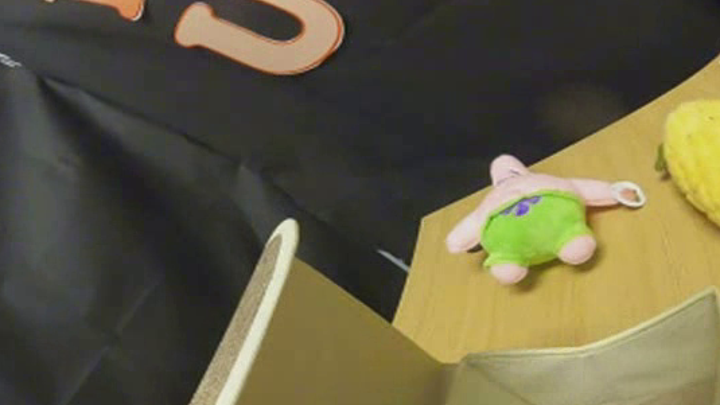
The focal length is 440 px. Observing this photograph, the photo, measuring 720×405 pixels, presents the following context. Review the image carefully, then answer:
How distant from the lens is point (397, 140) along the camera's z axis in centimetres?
82.7

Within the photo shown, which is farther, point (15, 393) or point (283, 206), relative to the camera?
point (283, 206)

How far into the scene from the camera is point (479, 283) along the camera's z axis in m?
0.573

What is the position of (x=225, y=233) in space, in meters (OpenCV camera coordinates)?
(-0.276, 0.072, 0.876)

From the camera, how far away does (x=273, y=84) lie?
2.587 ft

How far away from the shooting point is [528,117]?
2.319 feet

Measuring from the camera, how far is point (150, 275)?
0.729 m

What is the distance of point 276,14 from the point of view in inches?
26.75

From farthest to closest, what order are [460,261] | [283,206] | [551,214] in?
[283,206], [460,261], [551,214]

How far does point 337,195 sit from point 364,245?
17.3cm

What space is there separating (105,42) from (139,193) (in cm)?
38.4

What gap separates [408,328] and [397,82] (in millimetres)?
449

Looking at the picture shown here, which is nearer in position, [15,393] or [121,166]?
[15,393]

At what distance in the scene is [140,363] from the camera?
0.640 metres

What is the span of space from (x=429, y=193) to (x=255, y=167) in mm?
381

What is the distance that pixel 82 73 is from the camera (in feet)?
2.692

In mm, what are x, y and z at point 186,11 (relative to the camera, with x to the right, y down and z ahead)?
(-270, -411, 694)

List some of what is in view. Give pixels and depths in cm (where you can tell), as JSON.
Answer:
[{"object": "plush toy", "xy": [536, 226], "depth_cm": 43.4}, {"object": "desk", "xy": [598, 293]}]
